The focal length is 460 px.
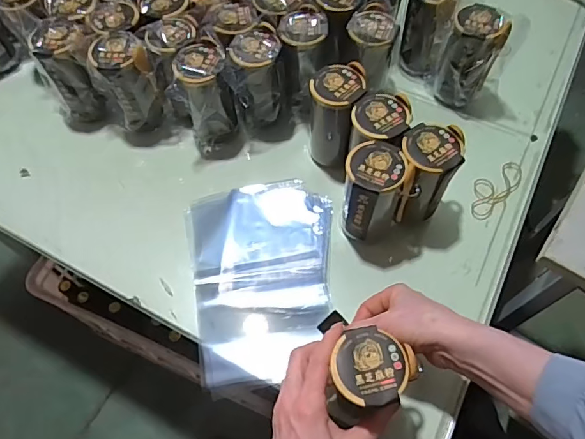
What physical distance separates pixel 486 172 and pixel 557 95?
19.8 cm

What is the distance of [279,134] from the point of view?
2.241 feet

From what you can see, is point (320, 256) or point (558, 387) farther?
point (320, 256)

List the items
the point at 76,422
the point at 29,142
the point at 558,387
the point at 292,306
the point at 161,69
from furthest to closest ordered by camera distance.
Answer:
the point at 76,422 > the point at 29,142 > the point at 161,69 > the point at 292,306 > the point at 558,387

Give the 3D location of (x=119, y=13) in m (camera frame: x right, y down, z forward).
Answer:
(-0.235, -0.280, 0.622)

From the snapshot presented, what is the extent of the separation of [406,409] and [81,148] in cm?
57.2

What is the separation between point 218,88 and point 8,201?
1.117 ft

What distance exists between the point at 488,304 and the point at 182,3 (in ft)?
1.85

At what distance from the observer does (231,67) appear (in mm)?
573

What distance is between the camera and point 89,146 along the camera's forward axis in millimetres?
685

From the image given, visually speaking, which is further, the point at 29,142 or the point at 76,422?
the point at 76,422

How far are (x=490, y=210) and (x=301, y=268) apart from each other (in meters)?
0.27

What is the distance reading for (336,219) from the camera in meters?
0.61

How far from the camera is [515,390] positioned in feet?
1.27

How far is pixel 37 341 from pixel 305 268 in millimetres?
871

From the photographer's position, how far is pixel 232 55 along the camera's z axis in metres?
0.58

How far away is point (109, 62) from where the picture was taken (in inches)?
22.69

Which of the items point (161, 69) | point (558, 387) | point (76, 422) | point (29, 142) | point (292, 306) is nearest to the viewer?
point (558, 387)

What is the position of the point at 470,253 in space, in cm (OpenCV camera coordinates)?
(22.8, 4.4, 58.7)

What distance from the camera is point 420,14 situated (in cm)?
64.3

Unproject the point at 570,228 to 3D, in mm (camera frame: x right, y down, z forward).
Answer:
(259, 9, 426)

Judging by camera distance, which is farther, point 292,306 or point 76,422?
point 76,422

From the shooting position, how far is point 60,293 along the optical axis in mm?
936
